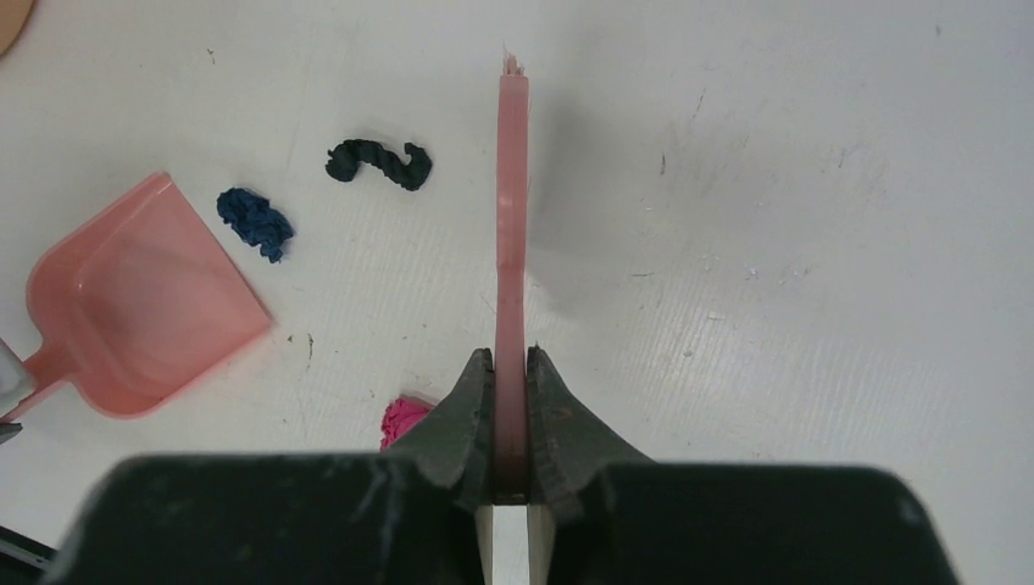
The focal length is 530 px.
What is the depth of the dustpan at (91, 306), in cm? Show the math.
Real size ≈ 14.6 cm
Edge pixels: (51, 249), (159, 404)
Size in pixels = √((159 - 51)² + (404 - 249)²) = 189 px
Depth = focal length · real size / size in pixels = 530 · 14.6 / 189 = 40.9 cm
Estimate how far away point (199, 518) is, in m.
0.03
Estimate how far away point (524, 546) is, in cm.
35.0
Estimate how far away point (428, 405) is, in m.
0.36
